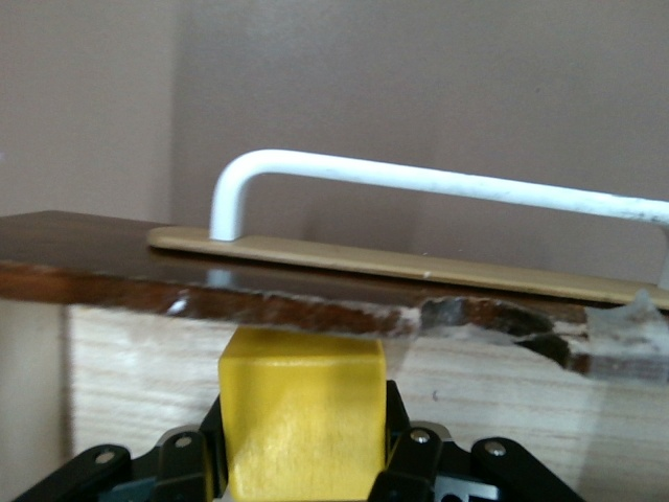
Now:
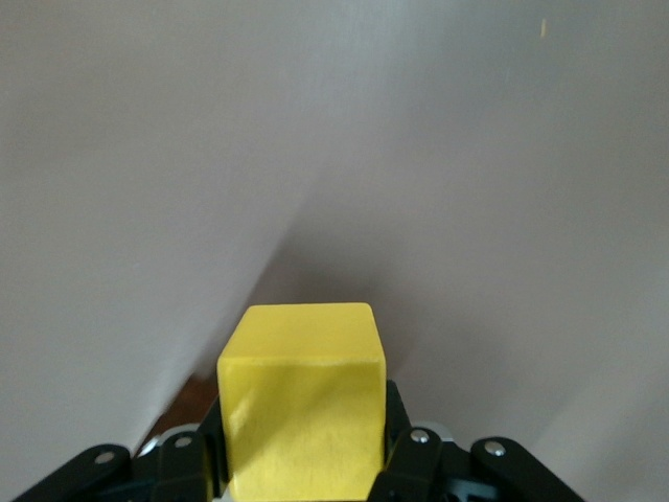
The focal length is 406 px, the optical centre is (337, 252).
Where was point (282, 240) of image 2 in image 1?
[179, 15]
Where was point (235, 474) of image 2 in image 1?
moved
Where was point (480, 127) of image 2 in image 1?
out of view
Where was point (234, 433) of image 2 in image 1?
moved
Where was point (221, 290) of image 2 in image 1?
[132, 137]
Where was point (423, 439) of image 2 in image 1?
on the gripper
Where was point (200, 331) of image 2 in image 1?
[133, 212]
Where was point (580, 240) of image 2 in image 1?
out of view
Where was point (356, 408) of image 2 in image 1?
moved
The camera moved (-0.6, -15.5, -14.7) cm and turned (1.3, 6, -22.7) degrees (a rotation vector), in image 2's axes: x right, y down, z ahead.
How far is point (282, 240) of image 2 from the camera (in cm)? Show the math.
In image 1: (179, 15)
Lens distortion: small
Corrected for the turn = (179, 15) rotated by (-1.3, -6, 22.7) degrees = (238, -32)
Shift in y = -32 - 240 = -272 px
Pixels from centre = -32 - 252 = -284 px
Depth = (focal length · move down - pixels from centre · move ahead) / shift = (406 · (-15.5) - (-284) · (-14.7)) / (-272) = (-6293 - 4174.8) / (-272) = -10467.8 / (-272) = 38.5 cm
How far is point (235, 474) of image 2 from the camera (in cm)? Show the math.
In image 1: it moved, so can't triangulate
Depth ≈ 12.5 cm
